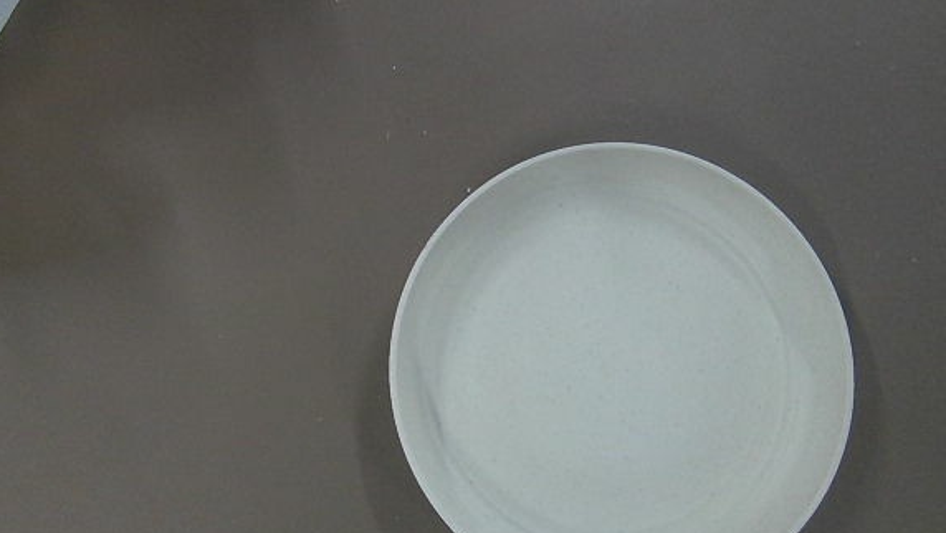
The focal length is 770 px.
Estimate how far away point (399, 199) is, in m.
0.371
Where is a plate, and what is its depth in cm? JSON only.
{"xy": [624, 374], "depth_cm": 35.5}
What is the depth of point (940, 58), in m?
0.376
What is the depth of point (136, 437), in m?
0.356
